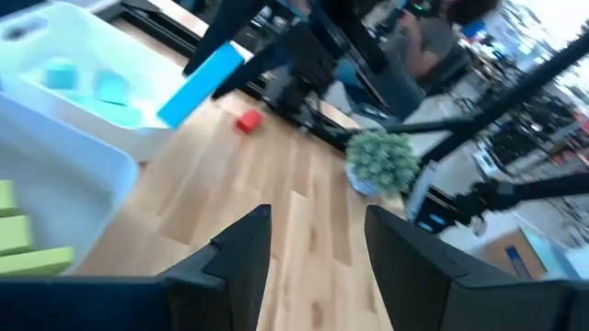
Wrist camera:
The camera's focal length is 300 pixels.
Query: How far are you from the yellow-green block at (15, 225)? Measure from the fingertips. (Unit: inches) Round it. Use a full sentence.
Result: Distance from the claw tips to the yellow-green block at (15, 225) is estimated at 12 in.
